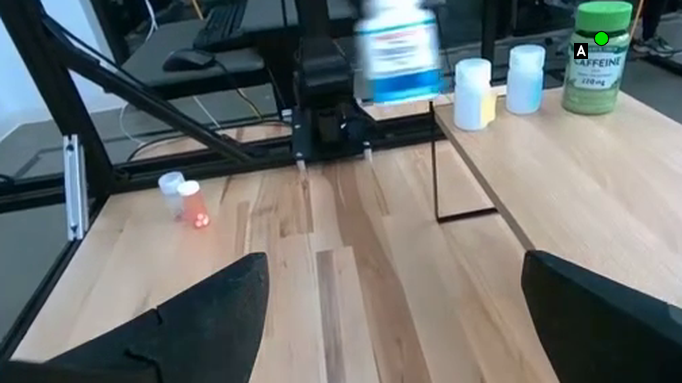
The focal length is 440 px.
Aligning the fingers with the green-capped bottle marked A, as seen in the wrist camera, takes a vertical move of 0.05 metres up.
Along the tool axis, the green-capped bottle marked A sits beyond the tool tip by 0.31 metres.
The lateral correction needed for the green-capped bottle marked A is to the right.
